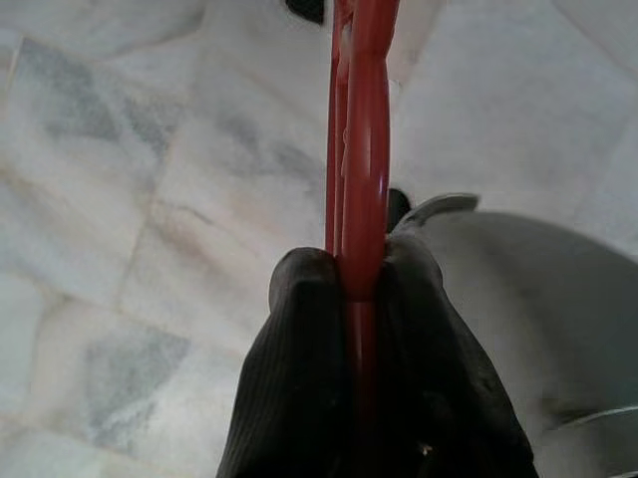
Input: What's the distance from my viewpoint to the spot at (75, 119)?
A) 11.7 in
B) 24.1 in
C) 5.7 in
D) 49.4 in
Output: B)
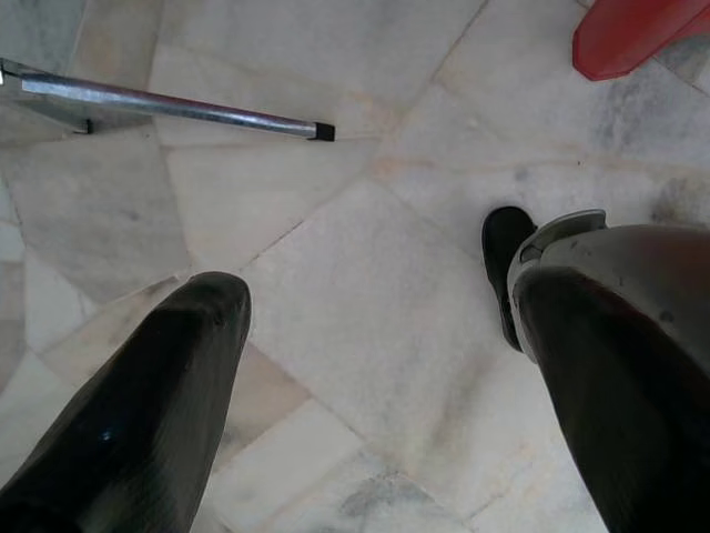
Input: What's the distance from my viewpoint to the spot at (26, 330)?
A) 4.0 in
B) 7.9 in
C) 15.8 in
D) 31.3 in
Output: D)
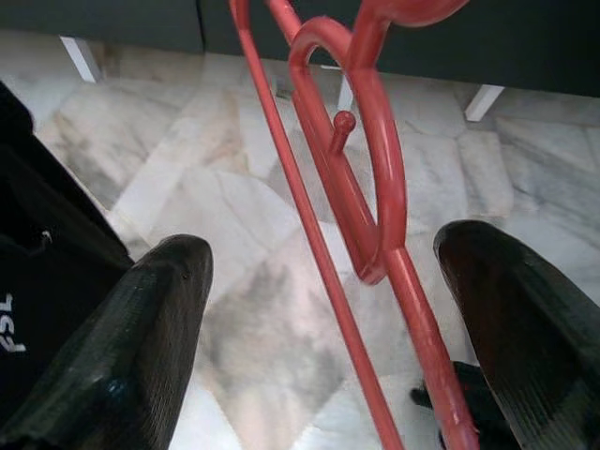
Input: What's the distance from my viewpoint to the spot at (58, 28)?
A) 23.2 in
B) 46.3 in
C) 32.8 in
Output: C)
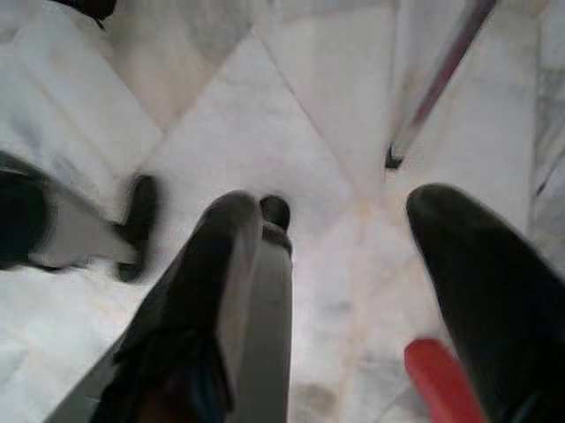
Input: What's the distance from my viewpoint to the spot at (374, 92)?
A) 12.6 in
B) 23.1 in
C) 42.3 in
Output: B)
